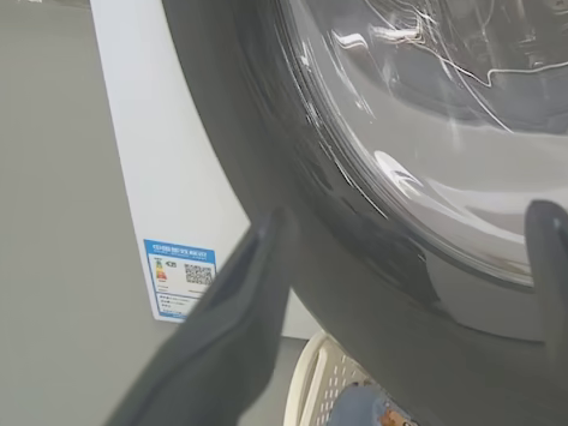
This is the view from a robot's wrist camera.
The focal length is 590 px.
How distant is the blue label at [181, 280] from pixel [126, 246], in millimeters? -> 184
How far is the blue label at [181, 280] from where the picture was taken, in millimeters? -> 604
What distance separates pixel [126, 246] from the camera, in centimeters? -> 76.3
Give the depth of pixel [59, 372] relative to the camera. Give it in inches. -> 25.1
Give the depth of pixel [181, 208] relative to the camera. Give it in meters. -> 0.544
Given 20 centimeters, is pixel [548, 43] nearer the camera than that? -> No
